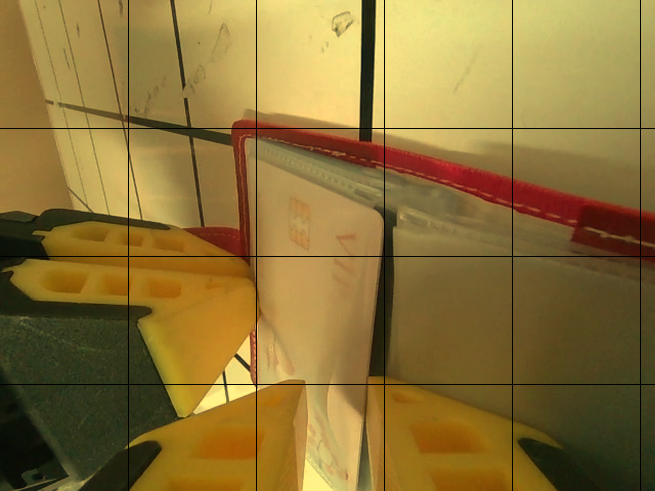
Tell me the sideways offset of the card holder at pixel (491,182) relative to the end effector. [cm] Close to 2.6 centimeters right.
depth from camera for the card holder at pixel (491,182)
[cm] About 6.9 centimeters.
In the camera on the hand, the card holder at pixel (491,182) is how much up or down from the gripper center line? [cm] 5.2 centimeters up.
